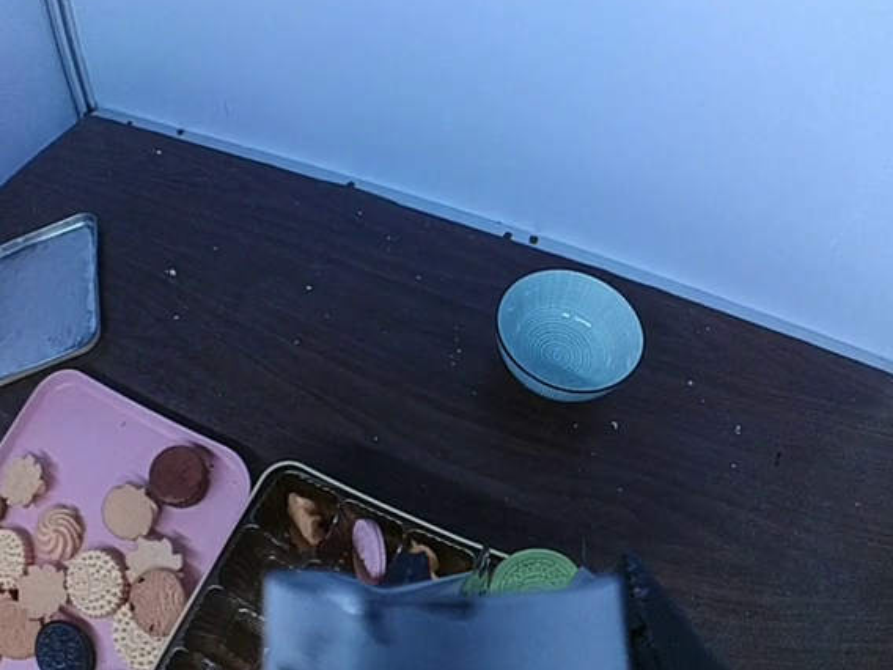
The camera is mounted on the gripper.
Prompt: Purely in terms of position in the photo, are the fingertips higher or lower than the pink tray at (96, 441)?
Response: The fingertips are lower in the photo.

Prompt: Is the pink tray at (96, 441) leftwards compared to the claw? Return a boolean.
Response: True

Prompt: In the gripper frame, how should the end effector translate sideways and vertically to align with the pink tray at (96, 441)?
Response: Shift 31.3 cm left and 13.9 cm down.

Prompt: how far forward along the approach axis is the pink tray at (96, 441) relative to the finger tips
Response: About 17.3 cm, forward only.

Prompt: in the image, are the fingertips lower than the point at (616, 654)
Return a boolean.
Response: False.

